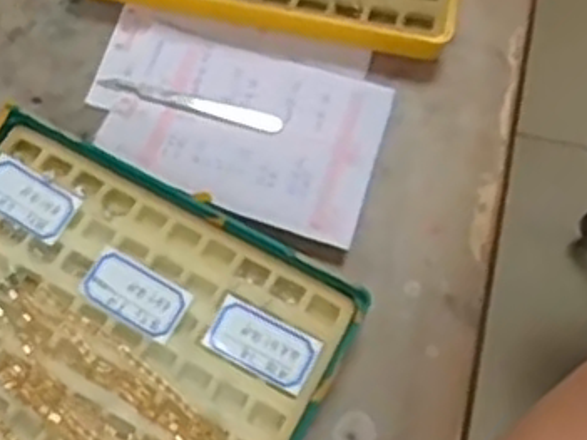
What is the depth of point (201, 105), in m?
0.663
